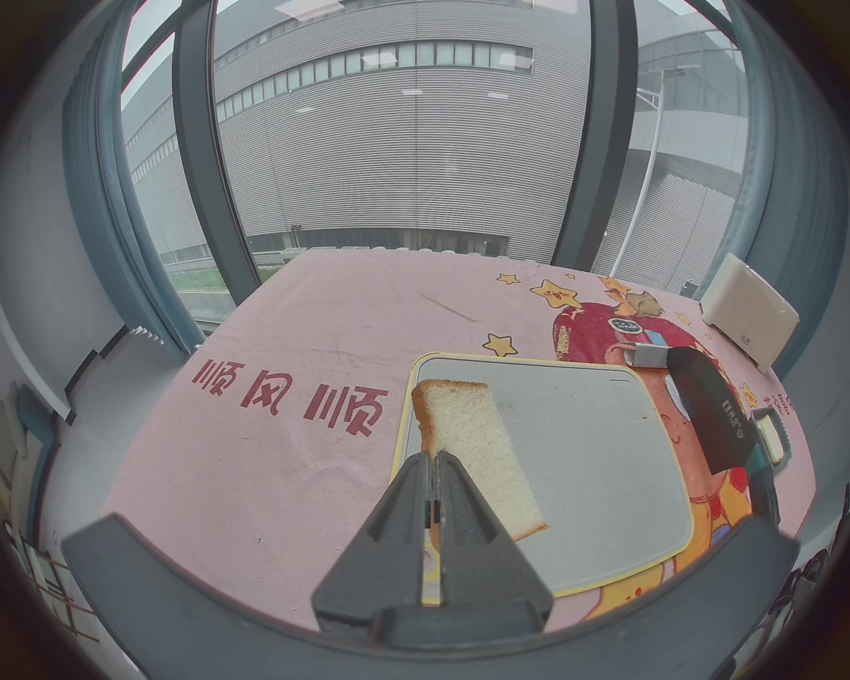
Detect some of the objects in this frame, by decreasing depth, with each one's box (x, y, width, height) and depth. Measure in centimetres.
pink tablecloth: [105, 250, 710, 379], 15.8 cm
bread slice: [412, 379, 136, 162], 9.6 cm

